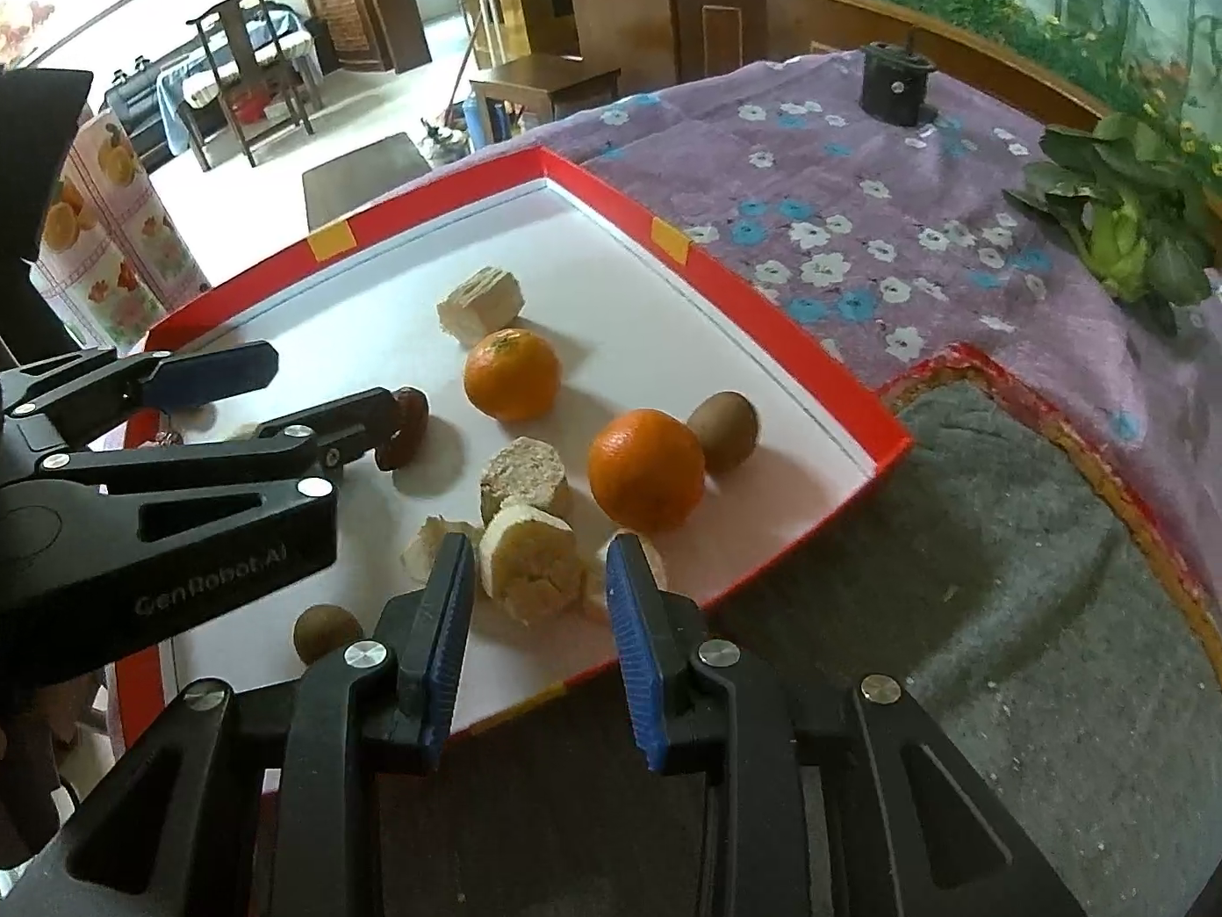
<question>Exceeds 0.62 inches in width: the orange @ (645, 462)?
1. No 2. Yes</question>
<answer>2</answer>
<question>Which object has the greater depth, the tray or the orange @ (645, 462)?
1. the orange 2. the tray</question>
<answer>2</answer>
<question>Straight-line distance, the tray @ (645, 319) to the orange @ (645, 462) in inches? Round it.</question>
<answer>4 inches</answer>
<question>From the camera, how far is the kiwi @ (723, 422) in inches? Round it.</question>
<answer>6 inches</answer>
